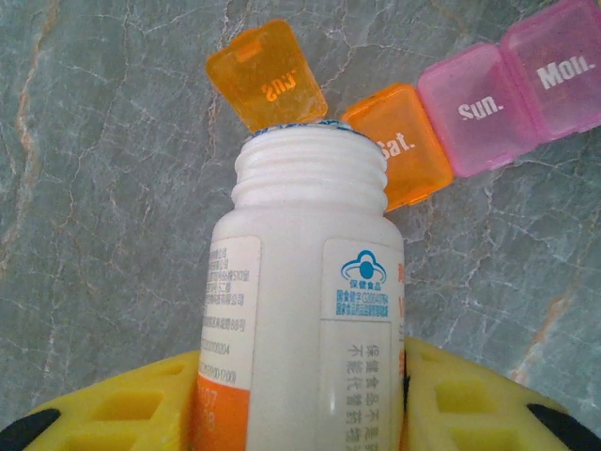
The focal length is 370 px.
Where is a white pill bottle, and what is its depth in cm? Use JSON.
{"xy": [301, 365], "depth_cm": 6.1}
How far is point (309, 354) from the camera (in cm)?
6.2
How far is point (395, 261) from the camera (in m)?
0.07
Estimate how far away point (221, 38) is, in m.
0.17
